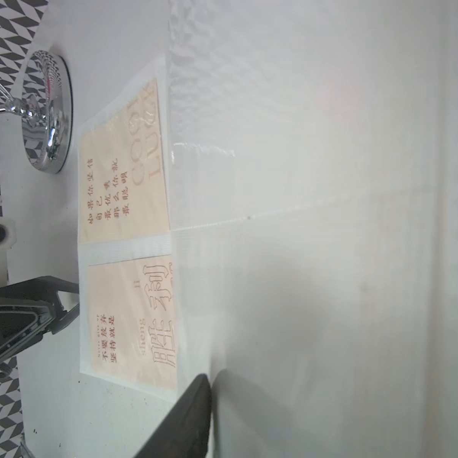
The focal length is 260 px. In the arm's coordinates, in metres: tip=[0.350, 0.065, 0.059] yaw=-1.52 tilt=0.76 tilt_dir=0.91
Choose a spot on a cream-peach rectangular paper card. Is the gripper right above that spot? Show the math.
Cream-peach rectangular paper card: pixel (122, 197)
Where the gripper would land: (309, 345)
Error right in the picture ≈ -0.141 m
Error up in the picture ≈ 0.076 m
Picture right, in the arm's axes = (cos(yaw), sin(yaw)) = (cos(-1.52), sin(-1.52)) = (0.051, -0.999)
Picture up, in the arm's axes = (-sin(yaw), cos(yaw)) = (0.999, 0.051)
Move = error right × picture right + error up × picture up = -0.141 × (0.051, -0.999) + 0.076 × (0.999, 0.051) = (0.069, 0.145) m
New position = tip + move = (0.350, 0.065) + (0.069, 0.145) = (0.419, 0.210) m
Length of the move = √(0.069² + 0.145²) = 0.161 m
Lined up (within 0.02 m)? 0.161 ≥ 0.02, so no
